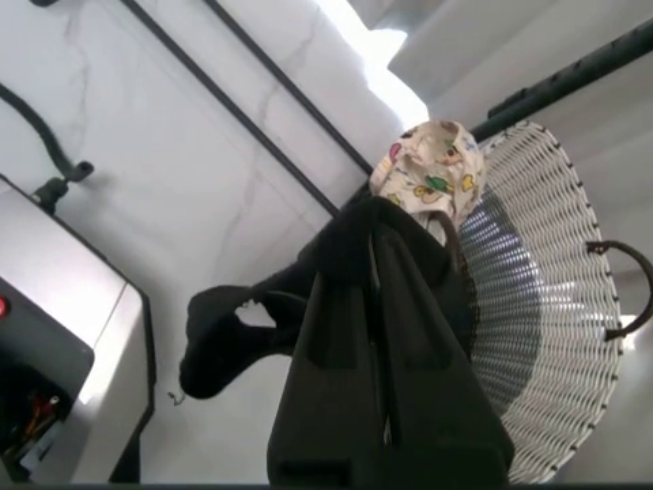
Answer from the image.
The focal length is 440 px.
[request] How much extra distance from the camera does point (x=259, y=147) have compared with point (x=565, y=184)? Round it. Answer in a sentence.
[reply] That's about 26 centimetres.
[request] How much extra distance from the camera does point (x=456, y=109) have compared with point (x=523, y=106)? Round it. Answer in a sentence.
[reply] That's about 44 centimetres.
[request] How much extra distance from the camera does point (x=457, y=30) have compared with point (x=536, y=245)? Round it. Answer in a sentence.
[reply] That's about 12 centimetres.
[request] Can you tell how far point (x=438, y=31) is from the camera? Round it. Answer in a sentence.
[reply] It's roughly 93 centimetres from the lens.
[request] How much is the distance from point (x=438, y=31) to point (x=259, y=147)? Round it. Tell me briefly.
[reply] Looks like 45 centimetres.
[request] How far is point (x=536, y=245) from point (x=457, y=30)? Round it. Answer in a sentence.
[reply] It's about 47 centimetres.
